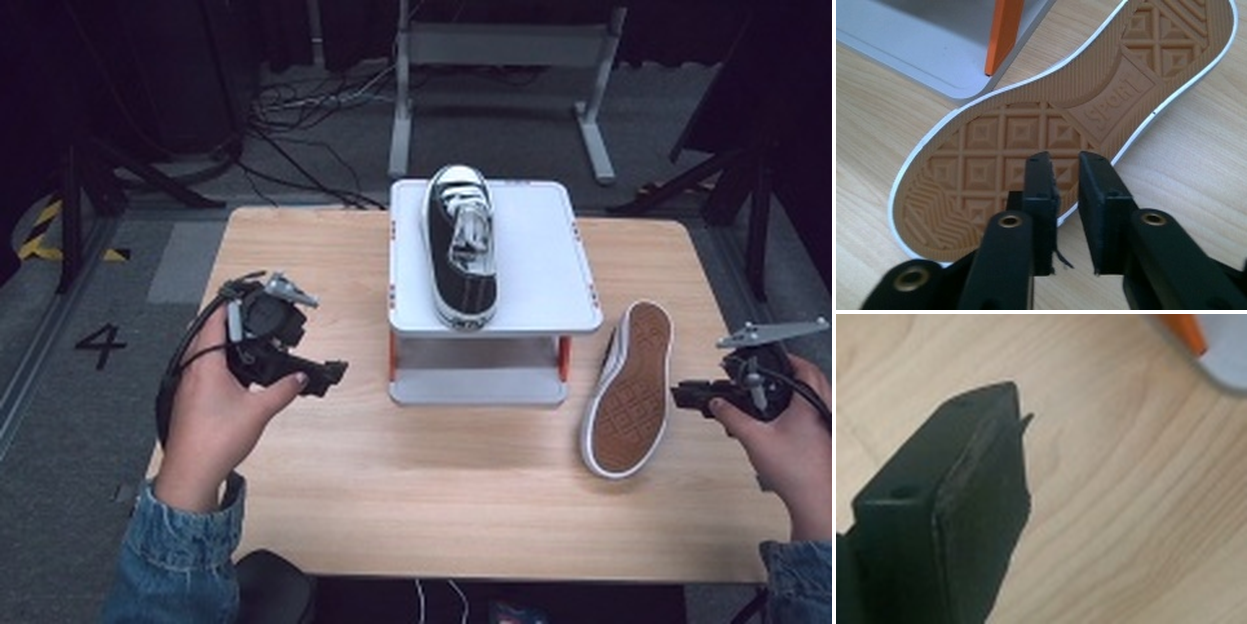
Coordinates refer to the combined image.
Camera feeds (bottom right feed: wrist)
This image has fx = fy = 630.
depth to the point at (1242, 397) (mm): 277
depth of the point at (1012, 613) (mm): 272
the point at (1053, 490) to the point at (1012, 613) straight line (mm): 54
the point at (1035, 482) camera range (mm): 286
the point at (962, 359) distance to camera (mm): 309
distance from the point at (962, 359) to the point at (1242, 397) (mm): 132
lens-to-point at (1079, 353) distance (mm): 300
